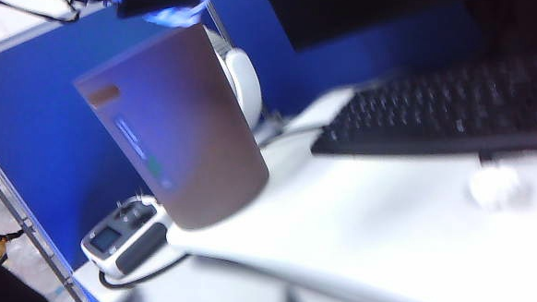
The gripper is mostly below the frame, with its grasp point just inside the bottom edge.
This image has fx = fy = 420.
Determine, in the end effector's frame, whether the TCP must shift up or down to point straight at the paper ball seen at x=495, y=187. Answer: down
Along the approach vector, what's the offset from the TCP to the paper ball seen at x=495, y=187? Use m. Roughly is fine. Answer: 0.21 meters
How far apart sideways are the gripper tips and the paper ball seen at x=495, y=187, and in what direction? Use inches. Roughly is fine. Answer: right: 8 inches
